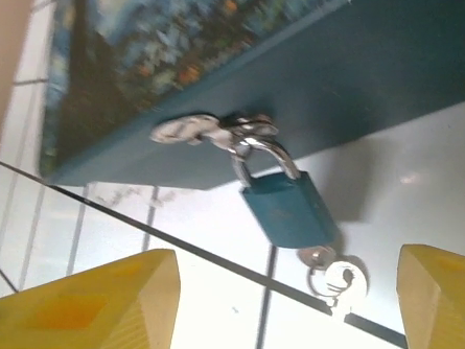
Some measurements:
[request] The silver hasp near x=206, y=131 right of the gripper? Yes or no?
[reply] No.
[request] The key near x=336, y=274 right of the gripper? Yes or no?
[reply] Yes.
[request] In gripper-forward terms, how far away is the silver hasp near x=206, y=131 from the tips? (Unit: m) Digits only.
[reply] 0.030
[request] How big a vertical shift, in the gripper's frame, aims the gripper at the key near x=336, y=274? (Unit: m) Digits only. Count down as positive.
[reply] +0.041
[request] Let me know the depth of the key near x=336, y=274. (Unit: m) Digits only.
[reply] 0.143
